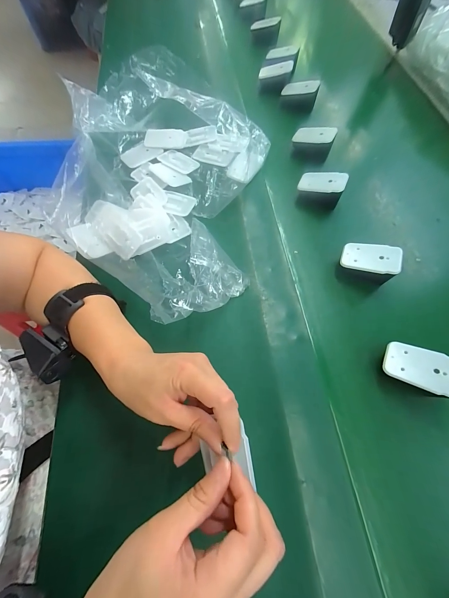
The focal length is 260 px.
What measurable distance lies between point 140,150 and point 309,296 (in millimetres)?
374

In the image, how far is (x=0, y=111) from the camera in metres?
1.573

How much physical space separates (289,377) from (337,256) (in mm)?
187

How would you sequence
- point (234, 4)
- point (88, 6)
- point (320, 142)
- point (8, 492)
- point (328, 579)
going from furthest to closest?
1. point (88, 6)
2. point (234, 4)
3. point (320, 142)
4. point (328, 579)
5. point (8, 492)

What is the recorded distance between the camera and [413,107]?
19.22 inches

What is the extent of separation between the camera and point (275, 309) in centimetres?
32.5

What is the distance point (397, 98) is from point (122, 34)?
104.8 cm

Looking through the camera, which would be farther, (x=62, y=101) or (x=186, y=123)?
(x=62, y=101)

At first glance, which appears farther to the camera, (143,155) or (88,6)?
(88,6)

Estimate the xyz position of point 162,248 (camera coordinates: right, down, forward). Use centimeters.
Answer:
(-8.9, -7.3, 36.8)

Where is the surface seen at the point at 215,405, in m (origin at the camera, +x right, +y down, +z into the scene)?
(-0.006, 0.075, 0.179)

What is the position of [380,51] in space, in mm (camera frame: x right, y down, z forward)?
(441, -701, 722)

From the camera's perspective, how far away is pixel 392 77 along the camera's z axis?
0.549 m

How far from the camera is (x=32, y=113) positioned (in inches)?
63.90

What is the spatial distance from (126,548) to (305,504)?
0.539 feet

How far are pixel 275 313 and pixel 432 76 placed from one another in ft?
1.874

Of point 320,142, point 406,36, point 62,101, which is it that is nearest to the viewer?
point 320,142

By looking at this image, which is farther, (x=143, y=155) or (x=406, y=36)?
(x=406, y=36)

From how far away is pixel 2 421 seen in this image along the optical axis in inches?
7.63

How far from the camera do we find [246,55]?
648 mm

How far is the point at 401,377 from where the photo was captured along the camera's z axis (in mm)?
270

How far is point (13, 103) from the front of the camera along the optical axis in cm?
159.3

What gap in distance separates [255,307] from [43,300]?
23.3cm
